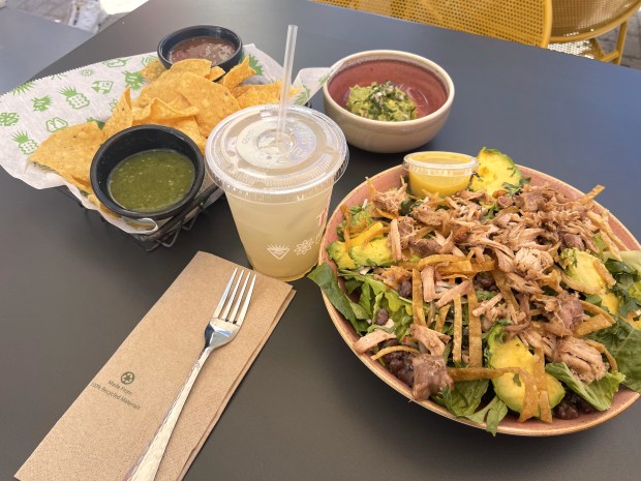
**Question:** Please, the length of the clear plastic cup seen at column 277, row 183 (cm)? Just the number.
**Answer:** 12.1

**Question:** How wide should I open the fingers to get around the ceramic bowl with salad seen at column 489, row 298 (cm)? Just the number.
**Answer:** 22.4

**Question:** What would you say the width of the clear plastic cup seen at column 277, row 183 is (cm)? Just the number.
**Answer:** 8.3

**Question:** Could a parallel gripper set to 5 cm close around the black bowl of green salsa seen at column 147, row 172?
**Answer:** No

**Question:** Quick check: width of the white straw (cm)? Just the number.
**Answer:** 0.6

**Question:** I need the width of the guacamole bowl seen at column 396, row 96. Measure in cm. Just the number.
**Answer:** 11.9

